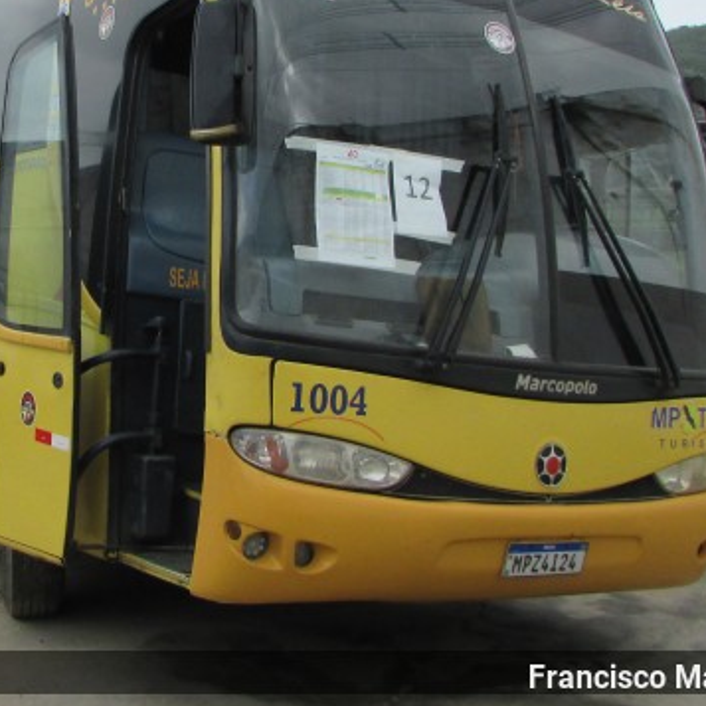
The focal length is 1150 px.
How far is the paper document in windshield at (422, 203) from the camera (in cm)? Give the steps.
Edges: (417, 153), (424, 241)
Actual size ~ 32.8 cm
Size in the image = sqrt((424 - 417)**2 + (241 - 153)**2) = 88 px
Depth = focal length * actual size / size in the image = 1150 * 32.8 / 88 = 428.6 cm
